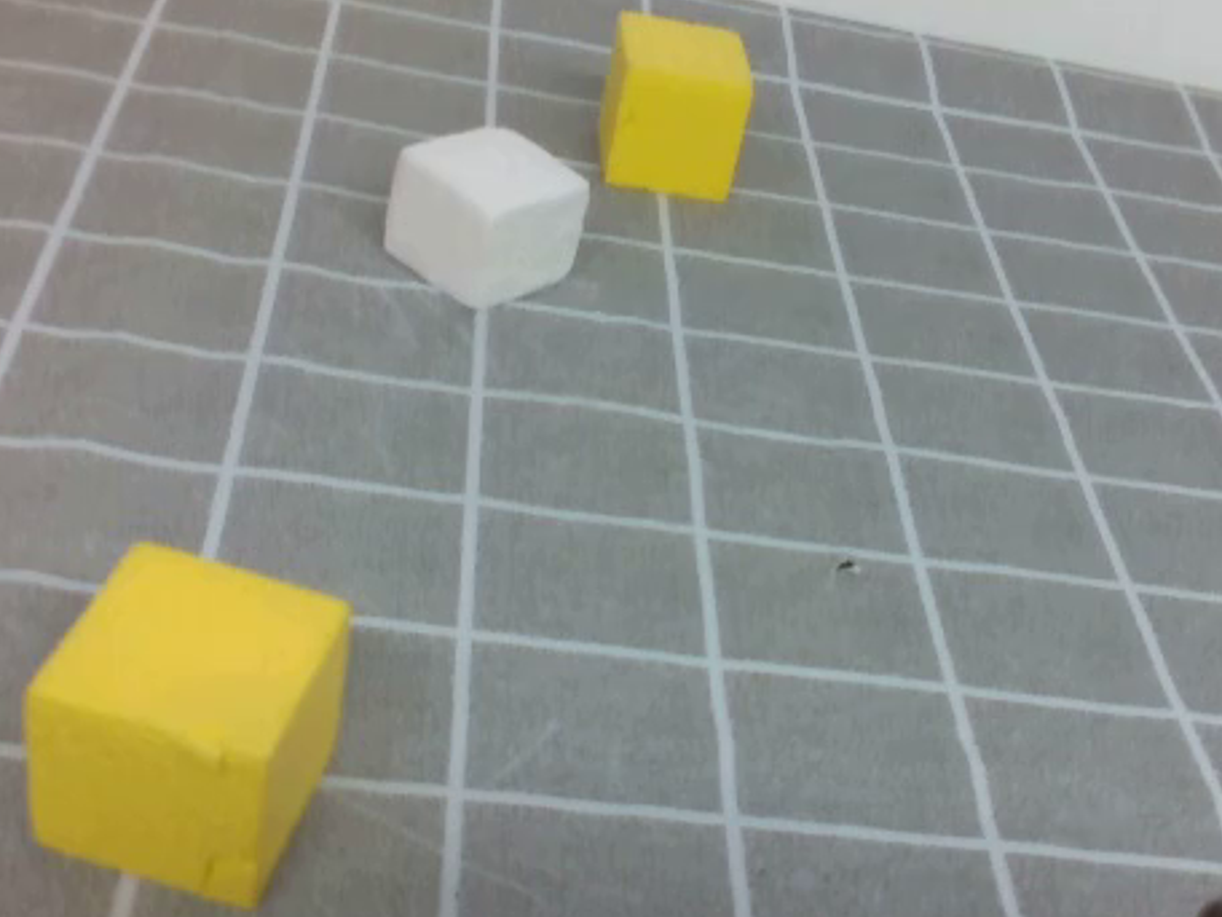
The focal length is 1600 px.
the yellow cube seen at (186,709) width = 4.8 cm
